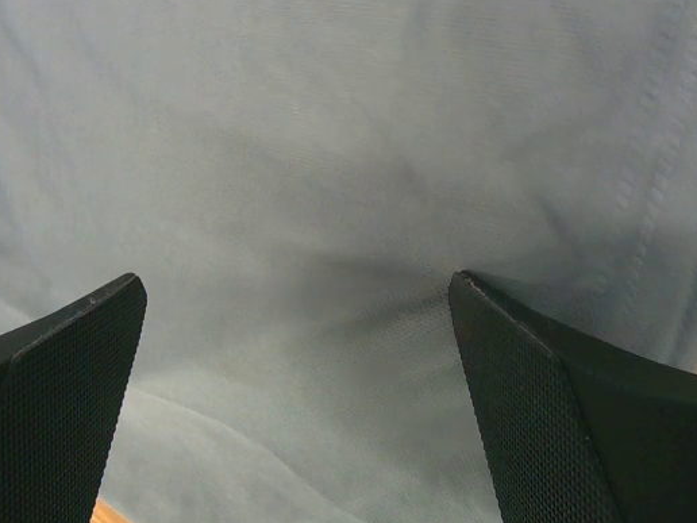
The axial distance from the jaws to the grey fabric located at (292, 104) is 6 centimetres.
